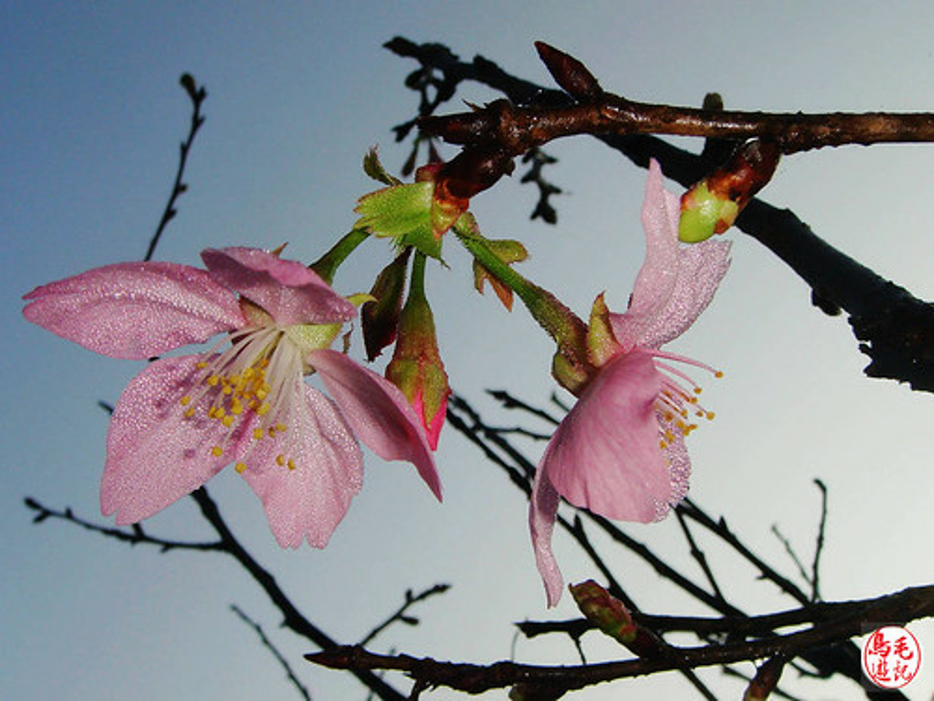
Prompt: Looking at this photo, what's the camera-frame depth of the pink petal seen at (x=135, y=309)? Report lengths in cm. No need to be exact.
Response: Approximately 9 cm.

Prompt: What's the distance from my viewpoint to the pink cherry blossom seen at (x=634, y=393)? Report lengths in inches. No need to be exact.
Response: 3 in or so.

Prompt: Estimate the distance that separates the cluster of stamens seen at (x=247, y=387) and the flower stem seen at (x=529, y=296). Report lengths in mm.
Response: roughly 26 mm

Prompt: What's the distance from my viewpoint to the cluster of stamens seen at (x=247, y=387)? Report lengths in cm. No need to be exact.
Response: 9 cm.

